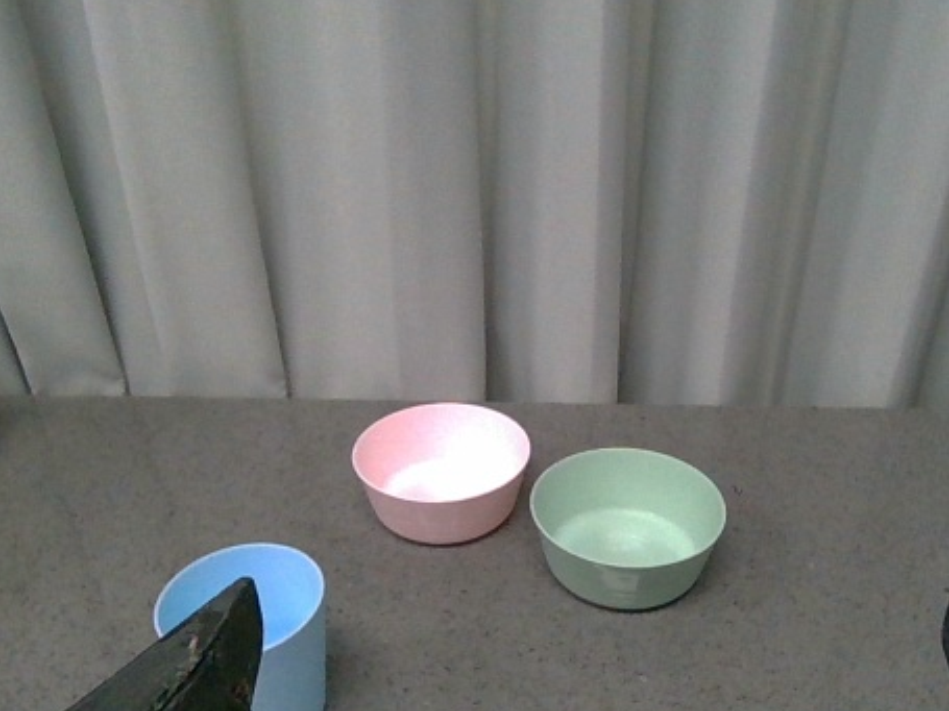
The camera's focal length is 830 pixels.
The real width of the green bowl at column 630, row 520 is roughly 11.2 cm.
